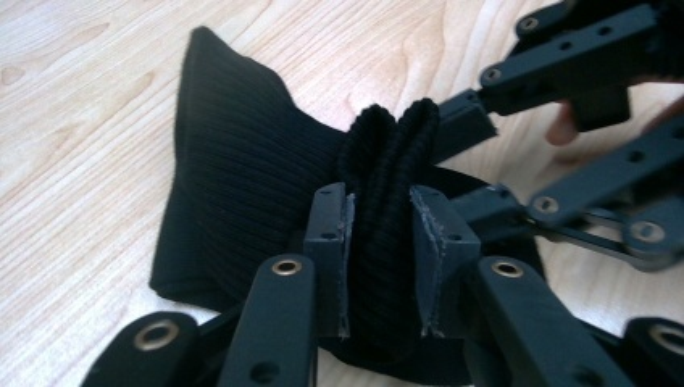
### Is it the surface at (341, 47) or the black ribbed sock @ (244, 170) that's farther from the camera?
The surface at (341, 47)

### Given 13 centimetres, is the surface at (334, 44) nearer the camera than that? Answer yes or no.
No

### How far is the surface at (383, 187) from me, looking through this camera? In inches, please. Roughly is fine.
About 4 inches

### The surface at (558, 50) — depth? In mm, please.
About 114 millimetres

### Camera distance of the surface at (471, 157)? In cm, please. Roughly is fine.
About 16 centimetres

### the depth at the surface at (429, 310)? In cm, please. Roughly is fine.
About 8 centimetres

